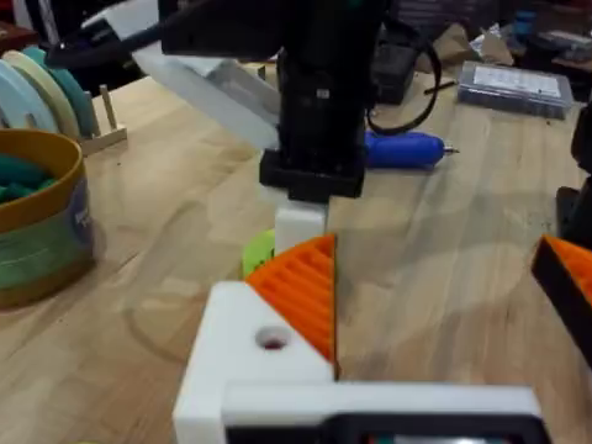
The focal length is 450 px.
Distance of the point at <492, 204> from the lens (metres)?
roughly 0.525 m

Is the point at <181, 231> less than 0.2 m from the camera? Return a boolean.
false

